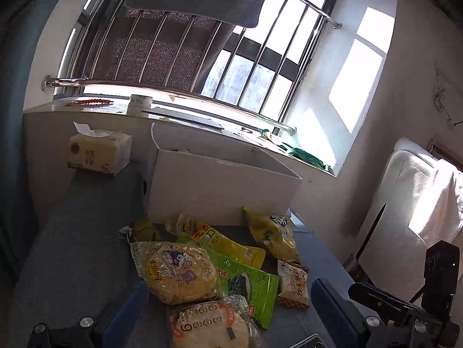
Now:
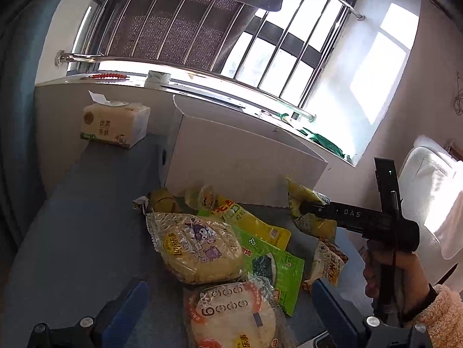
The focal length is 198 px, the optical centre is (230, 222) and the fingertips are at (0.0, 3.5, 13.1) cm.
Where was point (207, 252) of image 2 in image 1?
[184, 276]
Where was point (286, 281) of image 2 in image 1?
[260, 297]
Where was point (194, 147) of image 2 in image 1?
[170, 179]
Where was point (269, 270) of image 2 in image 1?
[243, 288]
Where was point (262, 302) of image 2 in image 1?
[235, 317]
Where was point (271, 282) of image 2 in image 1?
[246, 299]
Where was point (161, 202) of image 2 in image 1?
[142, 232]
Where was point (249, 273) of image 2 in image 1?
[224, 292]
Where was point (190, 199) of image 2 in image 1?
[170, 226]
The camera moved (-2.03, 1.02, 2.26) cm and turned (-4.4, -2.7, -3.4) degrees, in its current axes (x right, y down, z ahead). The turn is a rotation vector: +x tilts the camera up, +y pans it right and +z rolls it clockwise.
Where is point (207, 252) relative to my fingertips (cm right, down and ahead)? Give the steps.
Match in image 1: (184, 276)
Lens distortion: too large to triangulate
Depth by eye: about 17.8 cm
Right of the camera = (x - centre x) * depth / focal length = (207 - 230) * 17.8 / 198 = -2.1 cm
Down from the camera = (y - centre y) * depth / focal length = (252 - 222) * 17.8 / 198 = 2.7 cm
From the fingertips = (right, down, depth) - fingertips = (-2.1, 2.7, 17.8) - (0.0, 3.5, 13.1) = (-2.1, -0.8, 4.7) cm
If I closed now, would that point be between the fingertips? no
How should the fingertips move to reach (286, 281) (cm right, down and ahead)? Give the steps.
Match in image 1: (260, 297)
Lens distortion: too large to triangulate
Depth by eye: about 21.0 cm
Right of the camera: about 6.3 cm
Down from the camera: about 6.7 cm
From the fingertips = (right, down, depth) - fingertips = (6.3, 6.7, 21.0) - (0.0, 3.5, 13.1) = (6.3, 3.2, 7.9) cm
If I closed now, would that point be between the fingertips? no
